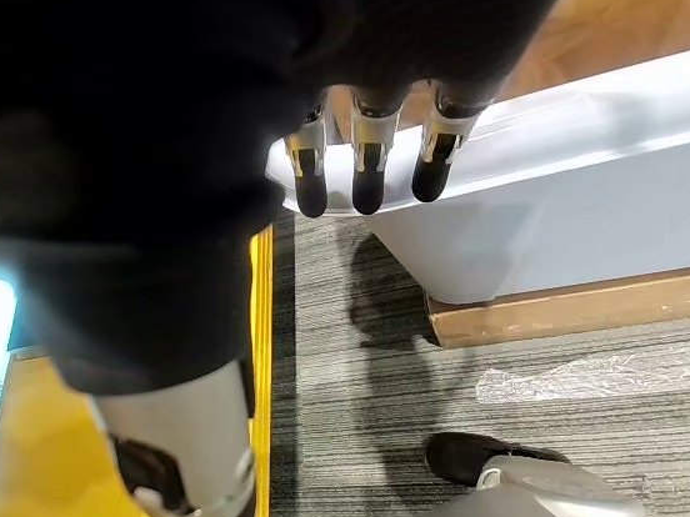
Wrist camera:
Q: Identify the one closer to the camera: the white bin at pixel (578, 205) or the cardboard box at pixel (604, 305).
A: The white bin.
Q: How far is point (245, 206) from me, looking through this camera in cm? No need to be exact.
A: Approx. 6 cm.
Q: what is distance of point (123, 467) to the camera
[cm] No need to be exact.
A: Approx. 7 cm.
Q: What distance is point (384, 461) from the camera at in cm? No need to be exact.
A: Approx. 56 cm.
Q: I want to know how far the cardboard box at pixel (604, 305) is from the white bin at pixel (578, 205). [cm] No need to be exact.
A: Approx. 29 cm.
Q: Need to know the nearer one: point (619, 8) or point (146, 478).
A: Point (146, 478).
